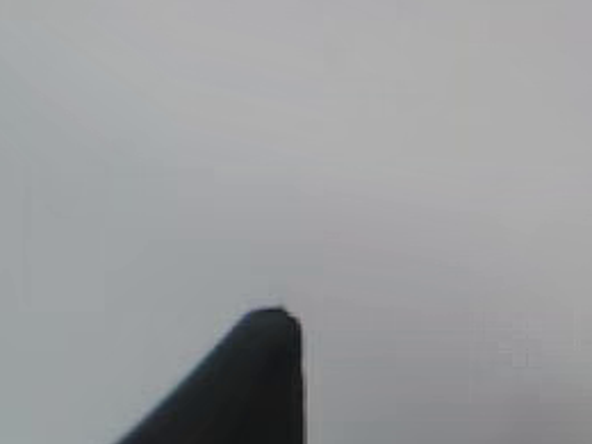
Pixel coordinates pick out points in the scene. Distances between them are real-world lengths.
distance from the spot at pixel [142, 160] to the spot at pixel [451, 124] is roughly 10 centimeters
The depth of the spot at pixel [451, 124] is 38 centimeters.
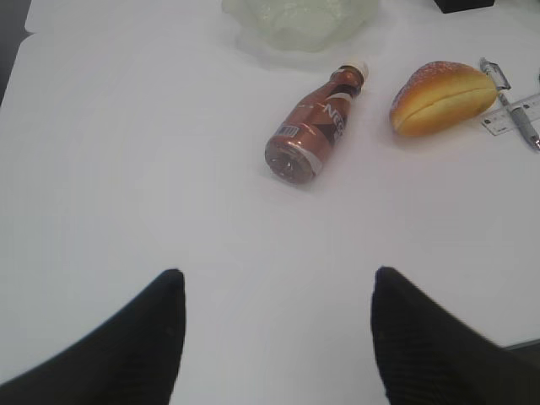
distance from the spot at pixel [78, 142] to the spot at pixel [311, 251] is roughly 31 centimeters
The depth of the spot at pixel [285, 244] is 39 centimeters.
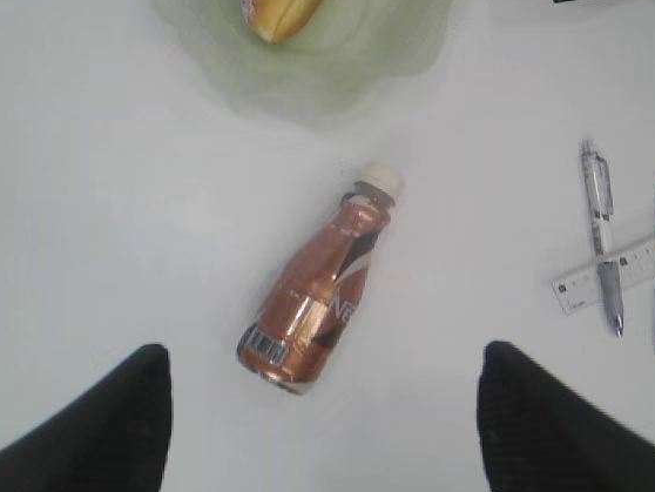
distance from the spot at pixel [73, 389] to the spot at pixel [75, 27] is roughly 27 centimeters
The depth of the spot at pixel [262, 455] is 41 centimeters.
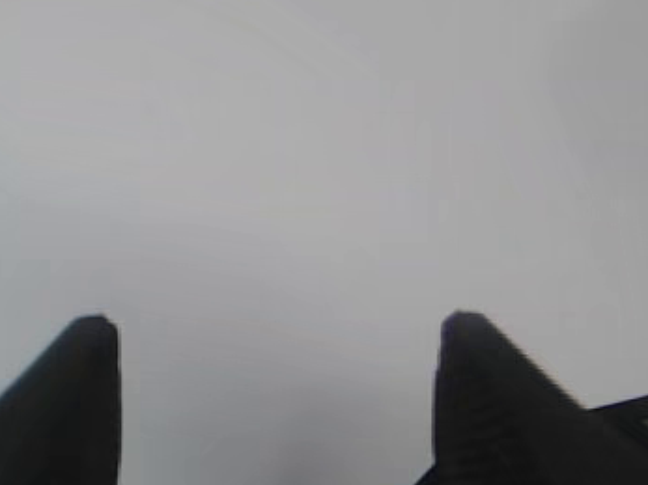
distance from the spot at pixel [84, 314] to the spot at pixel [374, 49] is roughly 17 centimeters
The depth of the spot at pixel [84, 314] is 38 centimeters.
